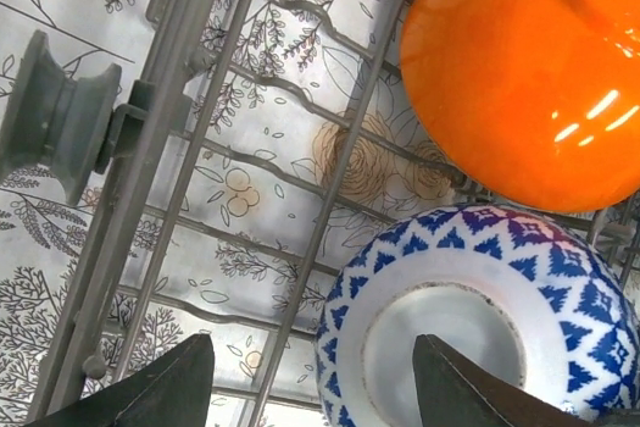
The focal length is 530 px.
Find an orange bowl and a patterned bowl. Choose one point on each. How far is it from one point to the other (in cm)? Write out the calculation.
Orange bowl: pixel (555, 64), depth ≈ 16.2 cm
Patterned bowl: pixel (473, 275), depth ≈ 15.9 cm
Offset in the image plane ≈ 7.1 cm
Depth offset = 16.2 - 15.9 = 0.3 cm
Distance = √(offset in the image plane² + depth offset²) = √(7.1² + 0.3²) = 7.1 cm
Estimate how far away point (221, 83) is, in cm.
18.6
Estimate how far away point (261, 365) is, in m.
0.215
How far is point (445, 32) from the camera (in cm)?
17.5
